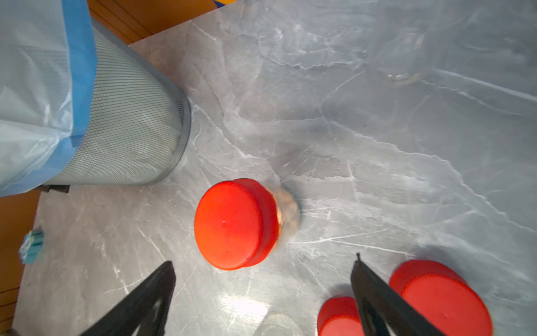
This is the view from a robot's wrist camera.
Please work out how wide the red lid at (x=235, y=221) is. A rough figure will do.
About 70 mm.
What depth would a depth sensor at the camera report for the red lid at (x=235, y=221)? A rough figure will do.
About 146 mm.
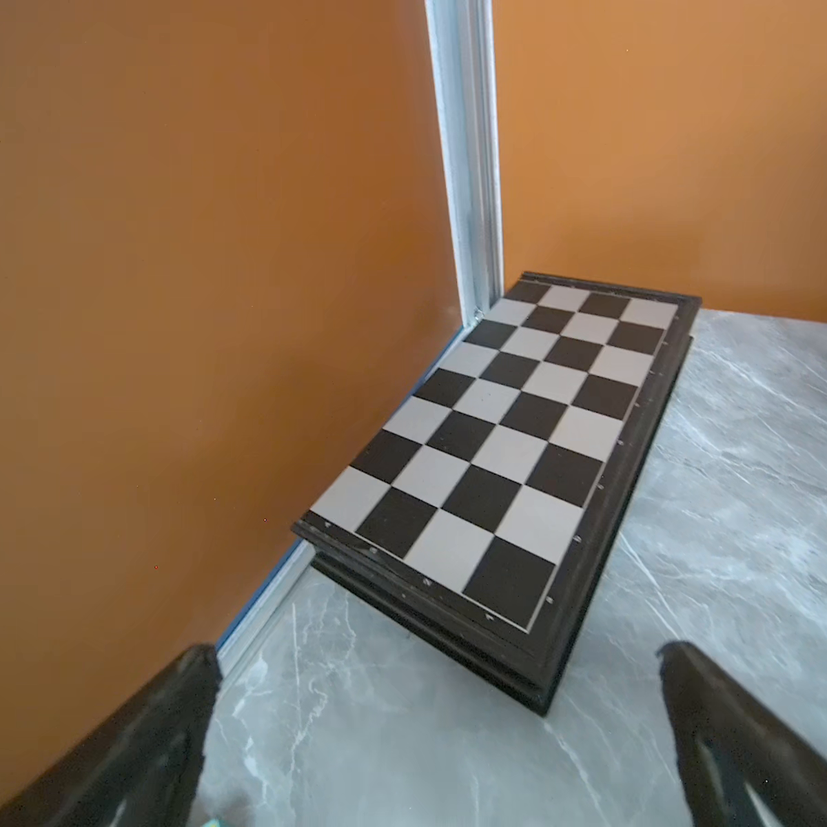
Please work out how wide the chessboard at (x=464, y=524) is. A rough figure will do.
About 158 mm.
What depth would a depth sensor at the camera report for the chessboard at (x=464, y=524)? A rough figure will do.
About 254 mm.
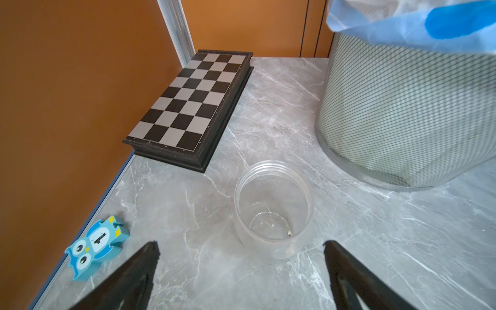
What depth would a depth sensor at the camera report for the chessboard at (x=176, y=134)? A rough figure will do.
About 311 mm.
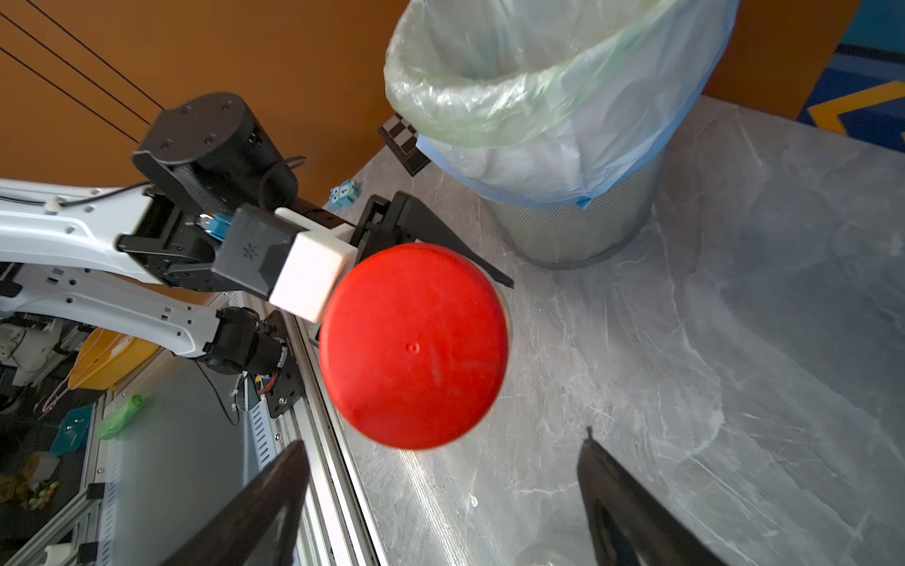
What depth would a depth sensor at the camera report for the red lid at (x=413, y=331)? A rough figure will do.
About 103 mm.
